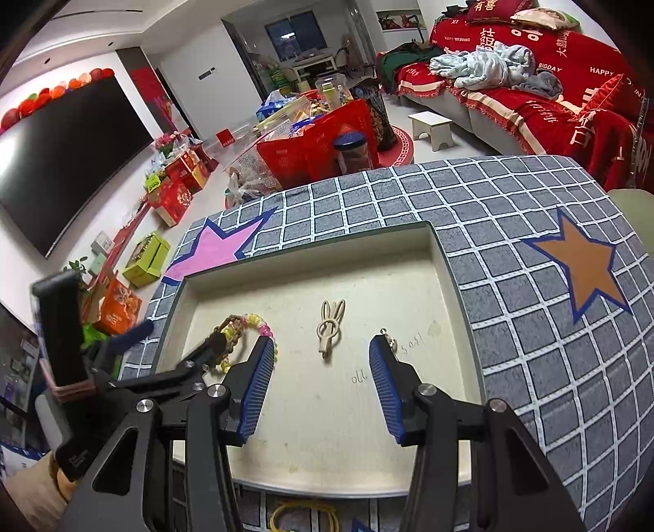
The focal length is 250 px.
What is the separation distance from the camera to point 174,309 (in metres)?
0.263

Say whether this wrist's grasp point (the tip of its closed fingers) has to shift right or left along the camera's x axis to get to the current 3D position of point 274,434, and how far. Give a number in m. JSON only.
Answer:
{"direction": "left", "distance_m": 0.037}

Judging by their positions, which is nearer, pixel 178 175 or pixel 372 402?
pixel 372 402

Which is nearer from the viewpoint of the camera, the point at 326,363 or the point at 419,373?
the point at 419,373

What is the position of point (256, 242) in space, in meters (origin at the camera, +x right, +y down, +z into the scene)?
(-0.088, -0.051, 0.339)

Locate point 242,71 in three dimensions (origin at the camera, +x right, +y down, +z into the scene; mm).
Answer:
(-1346, -3603, 3070)

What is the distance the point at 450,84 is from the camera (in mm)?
980

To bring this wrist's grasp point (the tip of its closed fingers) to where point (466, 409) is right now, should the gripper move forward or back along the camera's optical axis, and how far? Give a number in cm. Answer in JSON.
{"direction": "back", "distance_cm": 6.2}

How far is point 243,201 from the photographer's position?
756mm

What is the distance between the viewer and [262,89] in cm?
372.7

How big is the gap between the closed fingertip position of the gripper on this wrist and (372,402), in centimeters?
7.4

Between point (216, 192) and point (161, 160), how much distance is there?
0.950 meters

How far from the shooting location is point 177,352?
0.820ft

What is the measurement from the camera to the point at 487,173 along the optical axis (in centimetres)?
27.4

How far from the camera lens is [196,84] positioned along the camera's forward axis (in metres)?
3.013

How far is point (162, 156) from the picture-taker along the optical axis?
2145mm

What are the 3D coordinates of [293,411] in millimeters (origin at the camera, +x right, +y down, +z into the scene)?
(-21, 103, 179)

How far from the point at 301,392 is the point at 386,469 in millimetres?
91

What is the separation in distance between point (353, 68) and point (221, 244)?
18.170 ft

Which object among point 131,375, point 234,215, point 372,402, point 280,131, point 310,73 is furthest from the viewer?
point 310,73

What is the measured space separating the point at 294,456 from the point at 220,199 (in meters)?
2.050

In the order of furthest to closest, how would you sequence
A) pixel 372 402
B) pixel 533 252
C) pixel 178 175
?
pixel 178 175 > pixel 533 252 > pixel 372 402

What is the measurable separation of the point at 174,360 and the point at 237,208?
0.280 m

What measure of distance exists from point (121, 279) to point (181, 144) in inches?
61.47

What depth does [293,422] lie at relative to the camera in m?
0.173

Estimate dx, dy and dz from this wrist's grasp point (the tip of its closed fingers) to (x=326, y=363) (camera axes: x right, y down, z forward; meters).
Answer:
(0.004, 0.031, 0.067)
